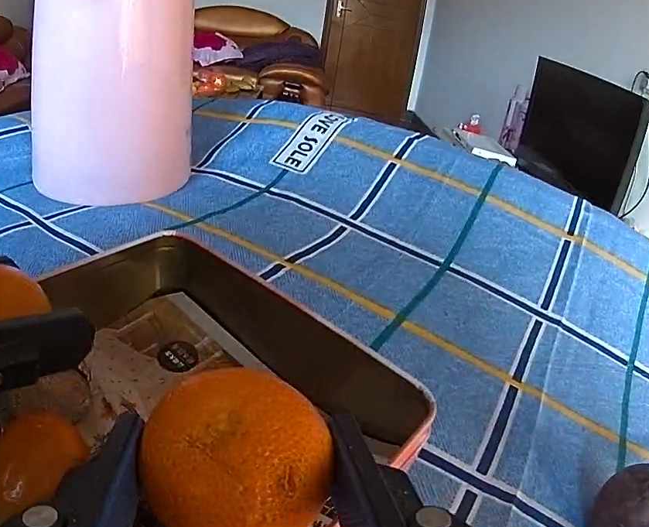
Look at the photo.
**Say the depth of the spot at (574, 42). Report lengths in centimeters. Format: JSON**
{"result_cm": 181.9}

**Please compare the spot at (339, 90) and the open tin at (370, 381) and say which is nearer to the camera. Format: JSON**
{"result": "open tin at (370, 381)"}

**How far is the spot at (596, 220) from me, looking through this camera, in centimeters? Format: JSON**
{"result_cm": 34.5}

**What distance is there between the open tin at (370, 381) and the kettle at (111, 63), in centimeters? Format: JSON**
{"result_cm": 26.7}

